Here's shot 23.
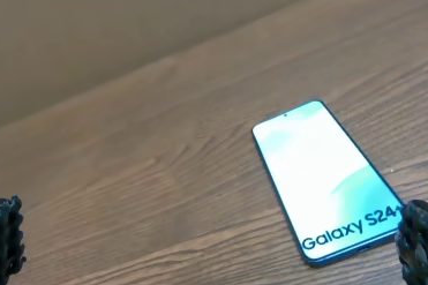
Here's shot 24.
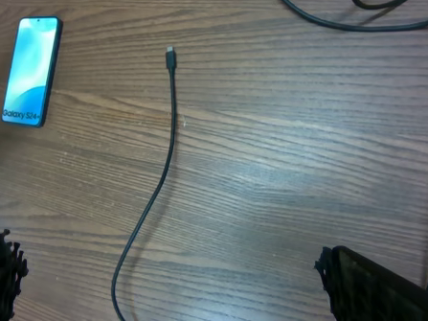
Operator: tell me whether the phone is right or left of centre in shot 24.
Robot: left
